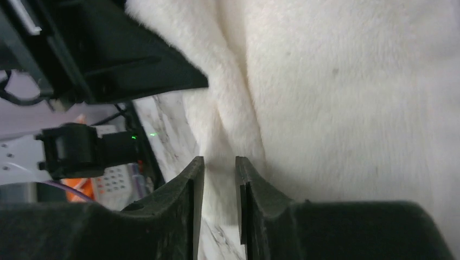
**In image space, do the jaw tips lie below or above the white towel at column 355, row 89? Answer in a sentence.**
The jaw tips appear below the white towel at column 355, row 89 in the camera image.

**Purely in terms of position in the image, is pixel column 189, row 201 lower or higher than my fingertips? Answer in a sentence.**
In the image, pixel column 189, row 201 appears lower than the fingertips.

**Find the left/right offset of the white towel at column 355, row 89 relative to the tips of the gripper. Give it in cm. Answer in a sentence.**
Laterally, the white towel at column 355, row 89 lies away from the gripper tips by 6.4 cm right.

